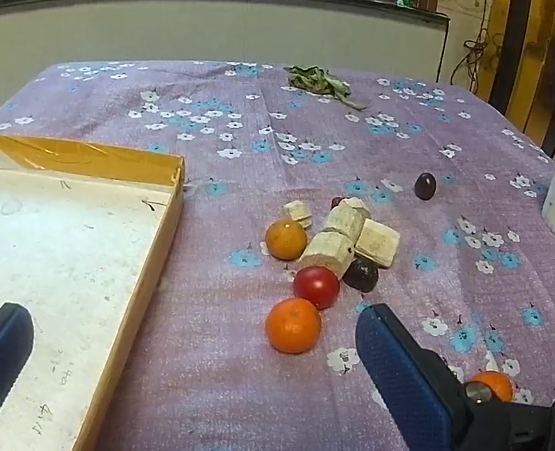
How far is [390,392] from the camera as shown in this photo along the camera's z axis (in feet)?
0.308

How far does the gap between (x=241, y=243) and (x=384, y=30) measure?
1295 millimetres

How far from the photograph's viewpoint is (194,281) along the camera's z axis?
0.911 feet

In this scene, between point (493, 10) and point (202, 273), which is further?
point (493, 10)

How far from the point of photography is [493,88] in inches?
55.00

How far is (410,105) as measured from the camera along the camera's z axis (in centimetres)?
64.8

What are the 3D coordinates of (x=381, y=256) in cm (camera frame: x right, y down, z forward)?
(8.4, 2.5, 30.4)

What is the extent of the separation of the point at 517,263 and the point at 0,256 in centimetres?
47.2

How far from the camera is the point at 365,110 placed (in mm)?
588

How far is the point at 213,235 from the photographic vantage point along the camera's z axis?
0.320 m

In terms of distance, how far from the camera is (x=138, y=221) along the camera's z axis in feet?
1.042

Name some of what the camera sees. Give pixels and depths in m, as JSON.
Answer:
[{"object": "dark fruit", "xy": [362, 275], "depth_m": 0.288}, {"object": "yellow-rimmed white tray", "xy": [161, 226], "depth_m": 0.260}, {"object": "red tomato", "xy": [317, 286], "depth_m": 0.266}]

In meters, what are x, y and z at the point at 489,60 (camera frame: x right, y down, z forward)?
(0.933, -0.645, 1.369)

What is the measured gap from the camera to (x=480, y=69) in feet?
4.602

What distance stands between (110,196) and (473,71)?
1592 mm

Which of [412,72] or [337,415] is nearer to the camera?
[337,415]

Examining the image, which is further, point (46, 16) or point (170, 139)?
point (46, 16)

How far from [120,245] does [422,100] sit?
61.0 cm
